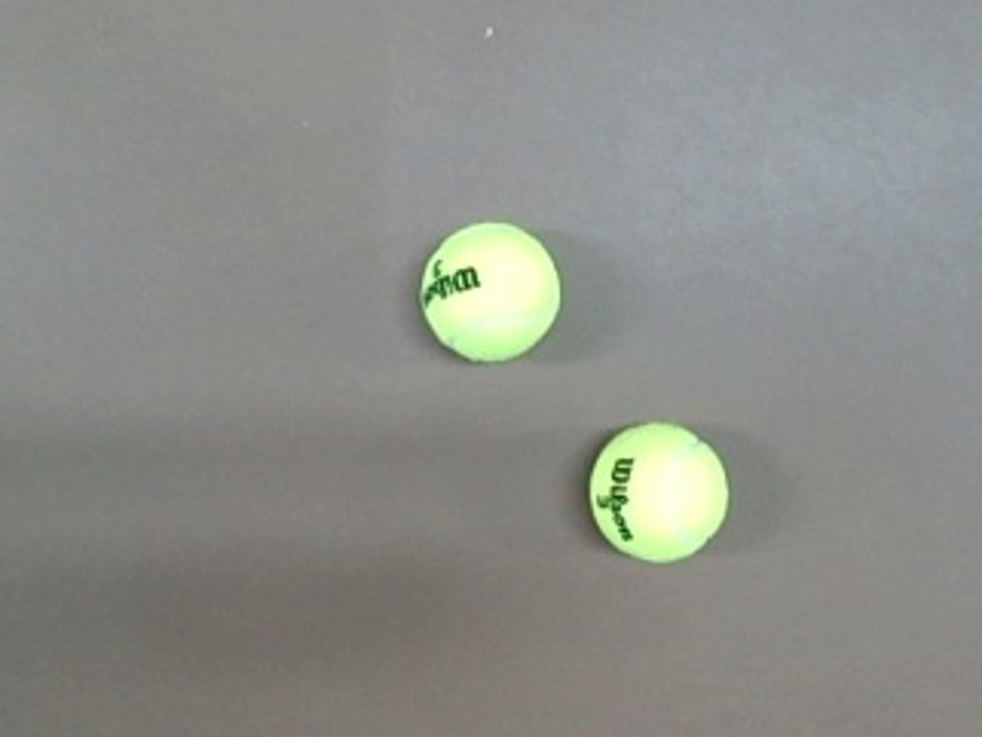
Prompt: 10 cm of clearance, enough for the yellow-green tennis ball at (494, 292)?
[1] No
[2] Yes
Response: 2

